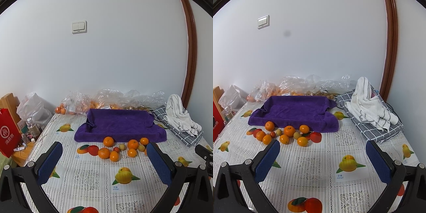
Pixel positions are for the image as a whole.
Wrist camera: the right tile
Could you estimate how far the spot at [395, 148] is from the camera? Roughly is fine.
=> 27 cm
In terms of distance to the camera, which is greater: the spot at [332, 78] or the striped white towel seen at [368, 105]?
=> the spot at [332, 78]
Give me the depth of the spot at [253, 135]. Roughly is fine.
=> 34 cm
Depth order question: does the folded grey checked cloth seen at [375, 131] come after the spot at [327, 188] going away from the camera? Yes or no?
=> yes
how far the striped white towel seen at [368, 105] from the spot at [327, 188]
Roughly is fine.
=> 33 cm
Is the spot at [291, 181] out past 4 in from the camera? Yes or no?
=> yes
